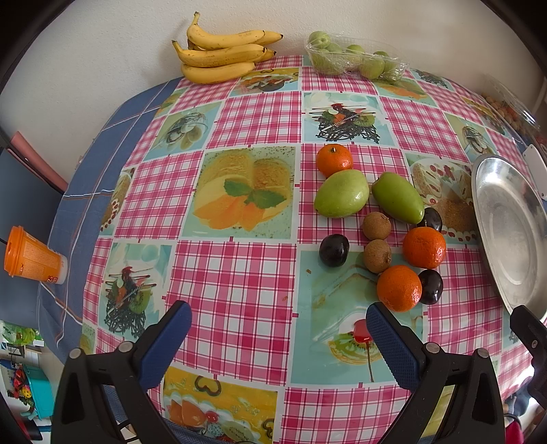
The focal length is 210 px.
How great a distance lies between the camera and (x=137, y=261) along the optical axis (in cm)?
20.5

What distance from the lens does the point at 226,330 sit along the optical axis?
0.543 feet

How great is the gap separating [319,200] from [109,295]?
0.868ft

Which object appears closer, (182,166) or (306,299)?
(306,299)

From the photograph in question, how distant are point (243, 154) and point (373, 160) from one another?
5.95 inches

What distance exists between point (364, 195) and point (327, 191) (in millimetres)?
32

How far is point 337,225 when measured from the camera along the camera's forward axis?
7.33 inches

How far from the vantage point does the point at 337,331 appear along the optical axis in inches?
6.04

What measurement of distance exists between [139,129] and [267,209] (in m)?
0.352

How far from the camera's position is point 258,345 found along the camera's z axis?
0.519 feet

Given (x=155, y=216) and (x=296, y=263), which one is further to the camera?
(x=155, y=216)

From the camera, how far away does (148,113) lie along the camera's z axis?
336mm

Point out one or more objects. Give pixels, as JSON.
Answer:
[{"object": "orange cup", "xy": [30, 256]}]

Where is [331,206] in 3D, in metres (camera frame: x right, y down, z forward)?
(0.043, -0.028, 0.164)

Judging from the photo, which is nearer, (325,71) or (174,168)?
(174,168)

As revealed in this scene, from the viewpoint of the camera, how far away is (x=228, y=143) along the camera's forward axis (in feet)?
0.798

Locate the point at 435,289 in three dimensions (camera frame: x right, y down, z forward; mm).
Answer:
(128, 39, 131)

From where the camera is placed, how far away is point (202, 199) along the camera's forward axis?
0.220m
